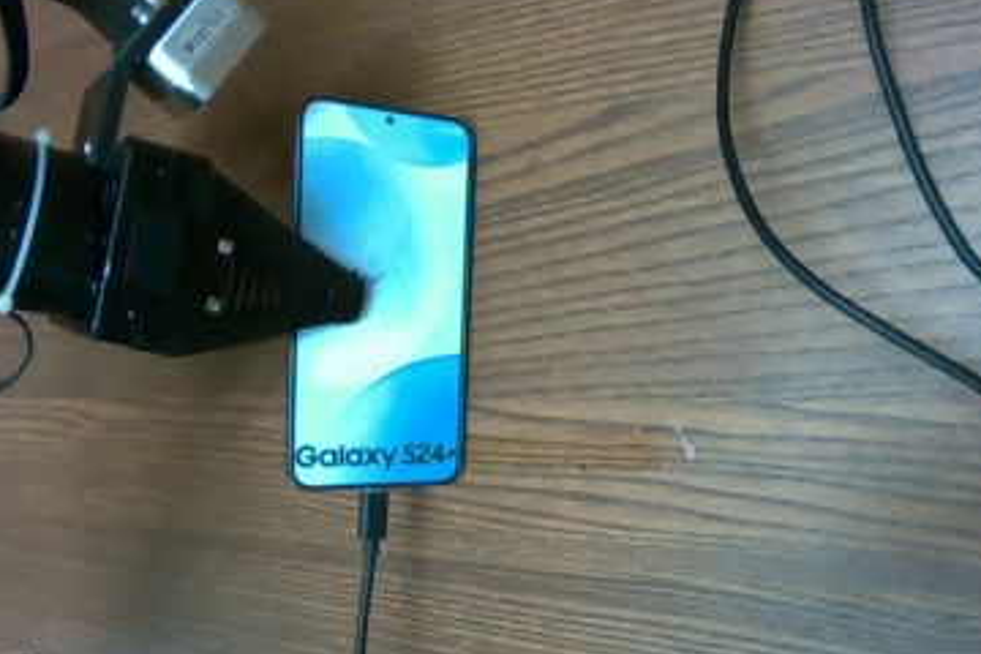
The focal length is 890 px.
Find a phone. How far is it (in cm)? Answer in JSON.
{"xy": [388, 162], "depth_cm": 37.2}
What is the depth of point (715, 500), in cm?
34.3
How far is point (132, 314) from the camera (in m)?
0.285
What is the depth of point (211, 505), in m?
0.470
